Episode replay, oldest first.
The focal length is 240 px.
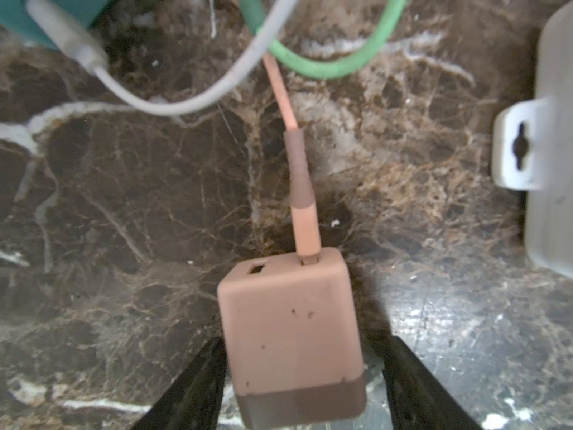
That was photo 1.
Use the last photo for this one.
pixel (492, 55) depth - 77 millimetres
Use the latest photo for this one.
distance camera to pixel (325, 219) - 90 millimetres
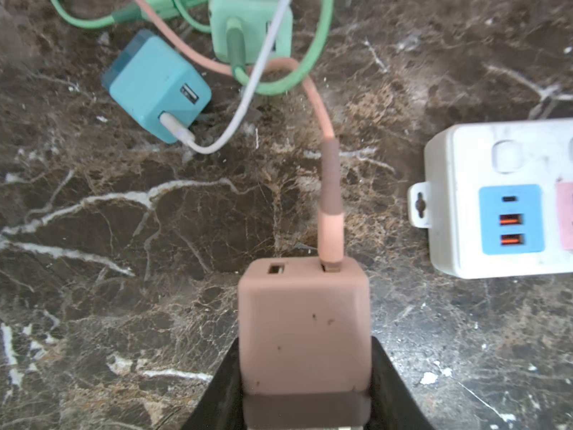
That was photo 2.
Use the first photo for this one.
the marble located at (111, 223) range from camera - 99 millimetres
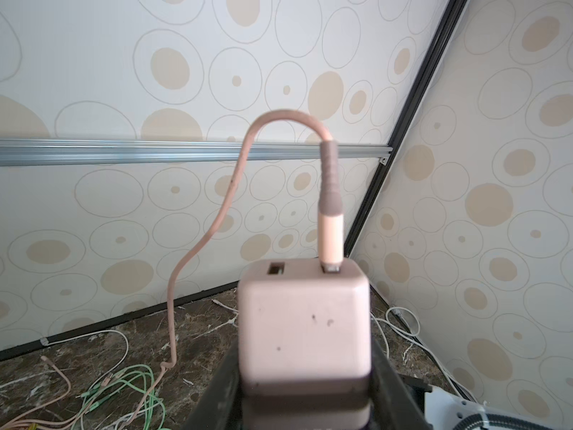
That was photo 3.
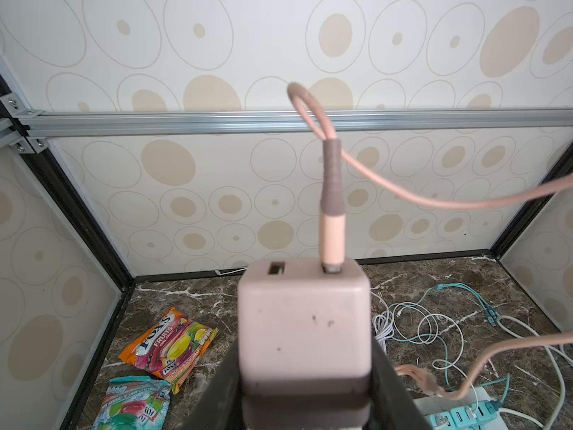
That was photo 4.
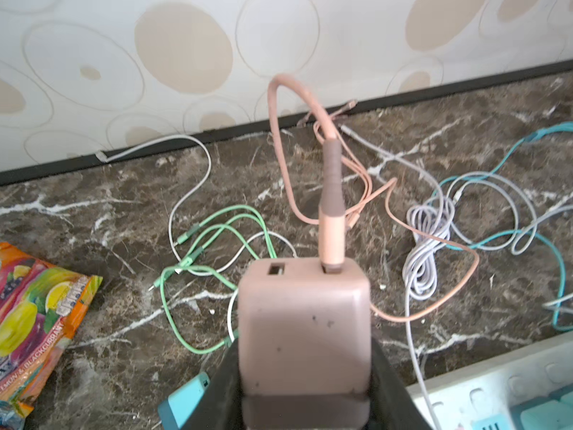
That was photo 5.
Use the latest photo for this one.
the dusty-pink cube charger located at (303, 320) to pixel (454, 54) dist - 473 millimetres
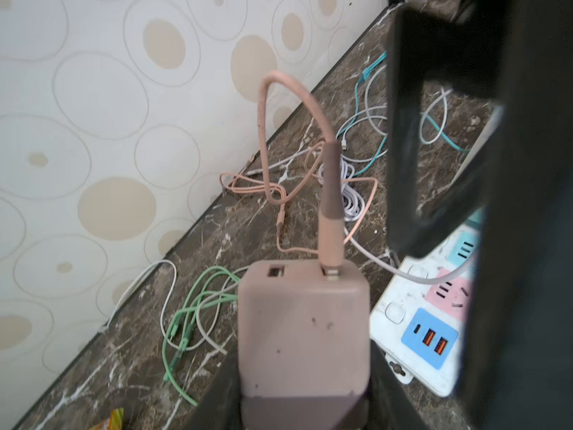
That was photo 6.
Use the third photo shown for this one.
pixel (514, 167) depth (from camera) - 532 millimetres
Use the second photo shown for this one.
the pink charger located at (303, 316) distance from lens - 70 millimetres
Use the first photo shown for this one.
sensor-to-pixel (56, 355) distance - 110 millimetres
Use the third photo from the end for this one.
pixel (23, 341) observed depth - 462 millimetres
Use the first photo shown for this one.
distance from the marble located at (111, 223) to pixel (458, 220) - 133 millimetres
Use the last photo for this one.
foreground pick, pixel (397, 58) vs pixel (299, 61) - pixel (397, 58)
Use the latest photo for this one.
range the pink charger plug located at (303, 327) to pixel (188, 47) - 450 millimetres
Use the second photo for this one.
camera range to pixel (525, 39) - 148 millimetres
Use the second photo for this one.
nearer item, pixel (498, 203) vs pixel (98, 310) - pixel (498, 203)
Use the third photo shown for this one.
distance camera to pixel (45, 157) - 386 millimetres
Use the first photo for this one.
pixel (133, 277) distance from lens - 101 millimetres
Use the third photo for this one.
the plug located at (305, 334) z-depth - 70 millimetres
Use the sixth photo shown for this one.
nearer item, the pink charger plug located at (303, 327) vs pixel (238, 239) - the pink charger plug located at (303, 327)
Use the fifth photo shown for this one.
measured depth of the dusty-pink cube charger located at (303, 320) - 70 millimetres
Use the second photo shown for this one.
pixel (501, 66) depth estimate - 149 millimetres
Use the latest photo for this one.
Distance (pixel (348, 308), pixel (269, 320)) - 23 millimetres
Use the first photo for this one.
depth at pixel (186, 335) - 102 millimetres
